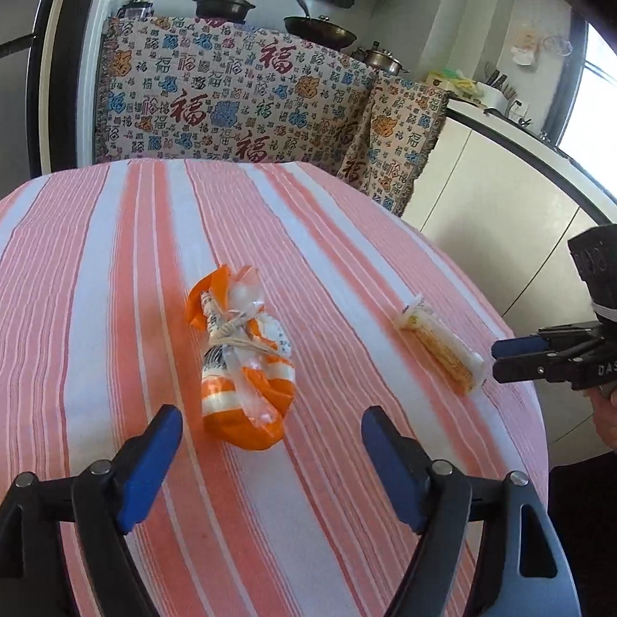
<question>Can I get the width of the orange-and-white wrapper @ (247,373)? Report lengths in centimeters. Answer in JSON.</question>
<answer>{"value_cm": 4.5}</answer>
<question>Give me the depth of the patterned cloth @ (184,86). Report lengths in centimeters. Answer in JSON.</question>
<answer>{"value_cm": 62.5}</answer>
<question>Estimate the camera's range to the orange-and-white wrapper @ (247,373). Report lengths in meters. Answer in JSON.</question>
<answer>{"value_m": 0.133}</answer>
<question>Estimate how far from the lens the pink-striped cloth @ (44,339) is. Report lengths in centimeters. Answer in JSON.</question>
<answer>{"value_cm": 14.4}</answer>
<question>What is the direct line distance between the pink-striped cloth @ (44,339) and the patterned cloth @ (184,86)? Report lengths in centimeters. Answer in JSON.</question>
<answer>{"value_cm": 88.2}</answer>
